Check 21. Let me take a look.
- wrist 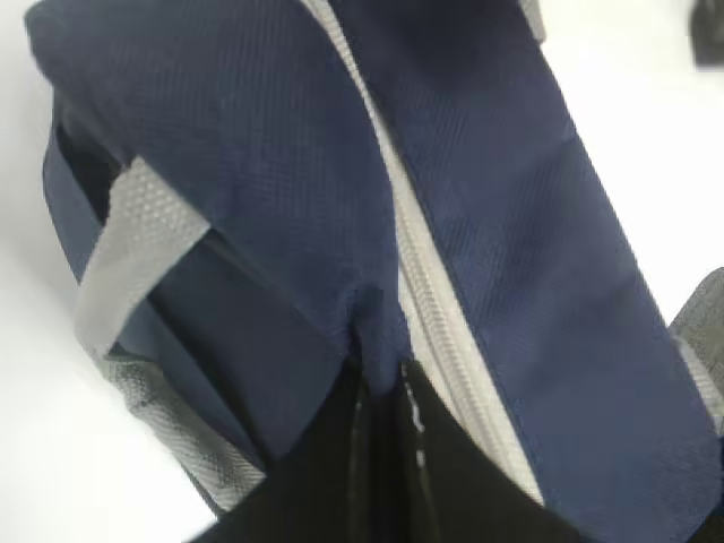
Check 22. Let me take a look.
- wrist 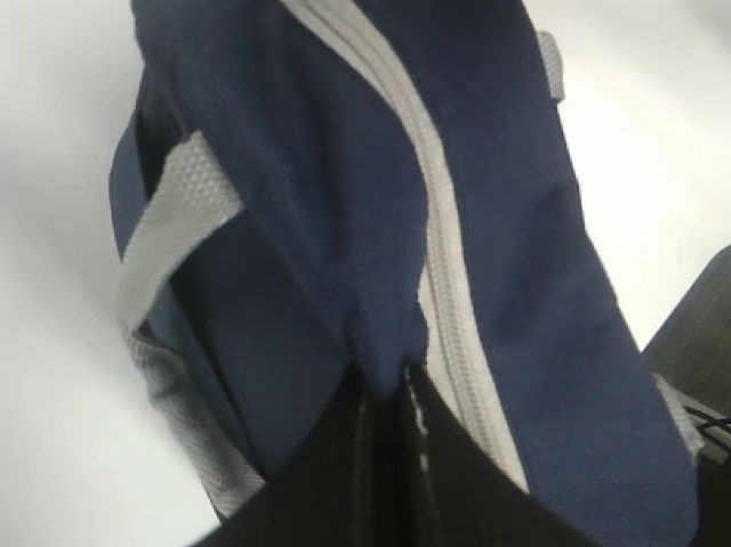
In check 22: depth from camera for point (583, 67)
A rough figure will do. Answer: 42cm
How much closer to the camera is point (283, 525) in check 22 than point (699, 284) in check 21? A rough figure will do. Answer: 36cm
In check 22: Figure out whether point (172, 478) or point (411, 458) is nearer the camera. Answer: Point (411, 458)
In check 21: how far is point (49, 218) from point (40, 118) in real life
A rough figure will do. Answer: 5cm
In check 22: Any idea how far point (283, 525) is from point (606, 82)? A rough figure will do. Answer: 44cm
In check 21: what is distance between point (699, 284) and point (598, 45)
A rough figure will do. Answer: 19cm
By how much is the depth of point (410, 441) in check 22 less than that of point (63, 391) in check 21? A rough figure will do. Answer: 22cm
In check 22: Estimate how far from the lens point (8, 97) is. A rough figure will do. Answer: 35cm
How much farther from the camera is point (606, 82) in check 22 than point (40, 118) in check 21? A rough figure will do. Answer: 12cm
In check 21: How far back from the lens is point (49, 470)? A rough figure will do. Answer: 30cm
